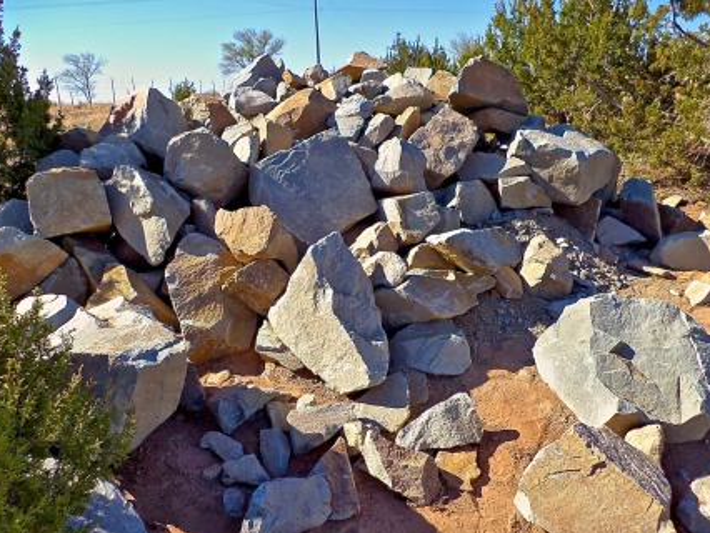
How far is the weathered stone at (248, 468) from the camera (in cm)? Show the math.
Endpoints: (221, 476), (270, 477)
True size ≈ 26.9 cm
Size in the image = sqrt((270 - 221)^2 + (477 - 476)^2) = 49 px
Focal length ≈ 580 px
Depth = focal length * true size / size in the image = 580 * 26.9 / 49 = 318.4 cm
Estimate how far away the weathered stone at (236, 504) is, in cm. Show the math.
Endpoints: (234, 486), (234, 517)
True size ≈ 16.5 cm
Size in the image = 517 - 486 = 31 px
Depth = focal length * true size / size in the image = 580 * 16.5 / 31 = 308.7 cm
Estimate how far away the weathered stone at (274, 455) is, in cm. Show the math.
Endpoints: (274, 427), (277, 478)
True size ≈ 29.8 cm
Size in the image = sqrt((277 - 274)^2 + (478 - 427)^2) = 51 px
Depth = focal length * true size / size in the image = 580 * 29.8 / 51 = 338.9 cm
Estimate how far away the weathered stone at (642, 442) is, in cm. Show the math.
Endpoints: (659, 424), (660, 467)
True size ≈ 24.3 cm
Size in the image = sqrt((660 - 659)^2 + (467 - 424)^2) = 43 px
Depth = focal length * true size / size in the image = 580 * 24.3 / 43 = 327.8 cm
